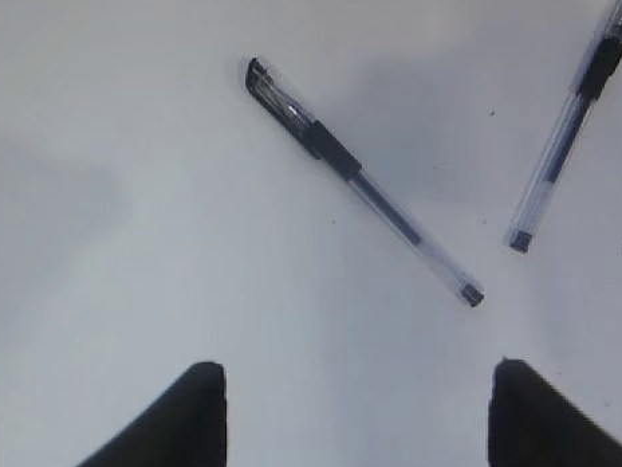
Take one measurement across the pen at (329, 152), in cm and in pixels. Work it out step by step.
True span ≈ 15.1 cm
Edge pixels: (248, 69), (477, 305)
Apparent span = √((477 − 248)² + (305 − 69)²) = 329 px
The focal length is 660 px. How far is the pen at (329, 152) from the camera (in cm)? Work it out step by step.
Distance = focal length × true span / apparent span = 660 × 15.1 / 329 = 30.3 cm
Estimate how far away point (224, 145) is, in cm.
29.8
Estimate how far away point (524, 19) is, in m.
0.32
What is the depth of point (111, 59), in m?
0.29
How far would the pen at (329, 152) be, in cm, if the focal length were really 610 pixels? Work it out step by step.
Distance = focal length × true span / apparent span = 610 × 15.1 / 329 = 28.0 cm
